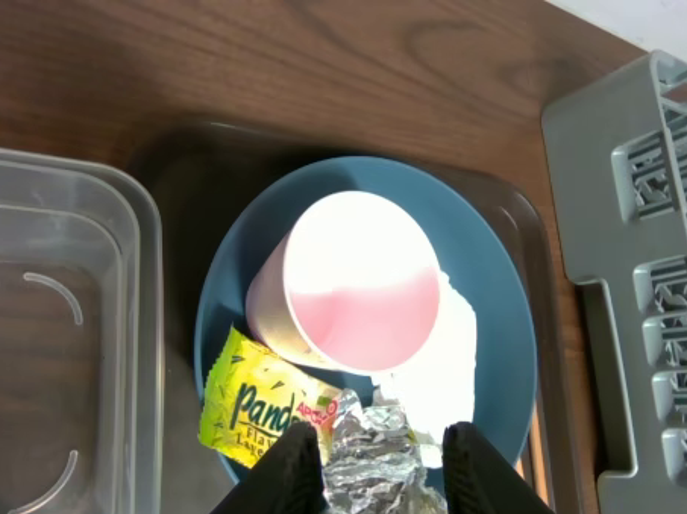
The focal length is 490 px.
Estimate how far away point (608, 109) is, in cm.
39.1
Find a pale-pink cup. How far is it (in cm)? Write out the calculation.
Position in the image: (341, 296)
Opposite edges: (282, 240), (424, 340)
Apparent size = sqrt((424 - 282)**2 + (340 - 240)**2) = 174 px
Real size ~ 7.4 cm
Distance = focal length * real size / apparent size = 490 * 7.4 / 174 = 20.8 cm
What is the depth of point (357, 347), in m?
0.197
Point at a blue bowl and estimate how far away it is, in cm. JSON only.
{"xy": [473, 257], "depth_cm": 31.0}
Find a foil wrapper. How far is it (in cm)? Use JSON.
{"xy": [382, 501], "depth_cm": 22.4}
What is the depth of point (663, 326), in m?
0.357
